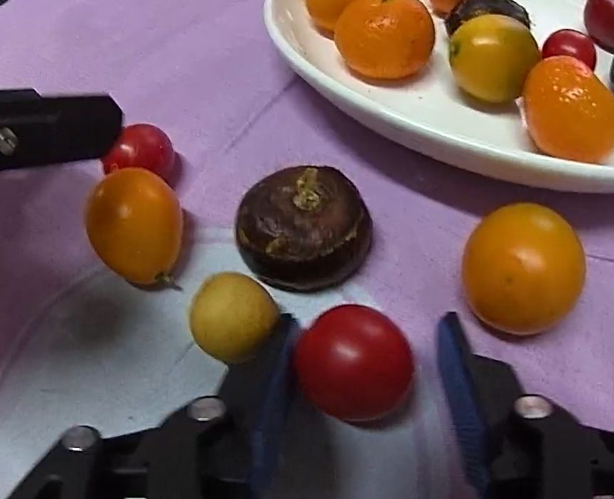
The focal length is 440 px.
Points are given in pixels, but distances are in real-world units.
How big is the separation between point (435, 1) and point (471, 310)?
0.174 metres

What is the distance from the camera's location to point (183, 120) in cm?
18.9

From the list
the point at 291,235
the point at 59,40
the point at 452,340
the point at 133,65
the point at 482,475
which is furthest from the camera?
the point at 59,40

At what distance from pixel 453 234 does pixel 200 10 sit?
0.739ft

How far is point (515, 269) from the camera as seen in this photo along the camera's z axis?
0.341 feet

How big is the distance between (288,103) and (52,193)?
117mm

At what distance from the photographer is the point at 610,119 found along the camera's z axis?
0.119 m

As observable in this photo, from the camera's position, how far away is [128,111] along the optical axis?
0.652 feet

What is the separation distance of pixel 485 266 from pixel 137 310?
0.364 feet

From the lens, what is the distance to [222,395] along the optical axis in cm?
9.0

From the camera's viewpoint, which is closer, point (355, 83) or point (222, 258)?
point (222, 258)

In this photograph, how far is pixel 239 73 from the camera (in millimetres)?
204

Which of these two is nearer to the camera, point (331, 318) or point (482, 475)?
point (482, 475)

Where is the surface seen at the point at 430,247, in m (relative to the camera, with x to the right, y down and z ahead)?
(0.041, 0.000, 0.140)

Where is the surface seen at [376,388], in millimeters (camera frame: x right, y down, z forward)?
(16, 33, 100)

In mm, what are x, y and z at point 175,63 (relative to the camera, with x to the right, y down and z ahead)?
(-76, -100, 219)

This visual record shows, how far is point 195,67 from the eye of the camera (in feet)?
0.698

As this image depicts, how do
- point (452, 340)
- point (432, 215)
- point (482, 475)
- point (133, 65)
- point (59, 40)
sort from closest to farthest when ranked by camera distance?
point (482, 475), point (452, 340), point (432, 215), point (133, 65), point (59, 40)

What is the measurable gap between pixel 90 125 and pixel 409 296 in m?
0.106

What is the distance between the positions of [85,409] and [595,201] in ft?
0.648

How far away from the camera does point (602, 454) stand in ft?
0.206

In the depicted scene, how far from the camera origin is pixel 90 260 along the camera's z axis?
0.505ft

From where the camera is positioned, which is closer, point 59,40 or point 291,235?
point 291,235
